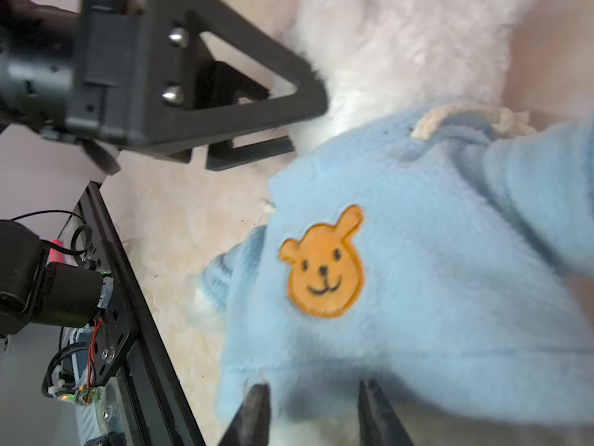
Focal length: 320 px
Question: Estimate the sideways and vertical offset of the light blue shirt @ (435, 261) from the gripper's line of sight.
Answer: Right 1.5 inches, up 1.3 inches

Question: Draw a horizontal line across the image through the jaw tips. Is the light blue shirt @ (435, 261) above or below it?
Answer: Above

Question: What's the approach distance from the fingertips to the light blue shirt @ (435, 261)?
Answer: Approx. 0.7 inches

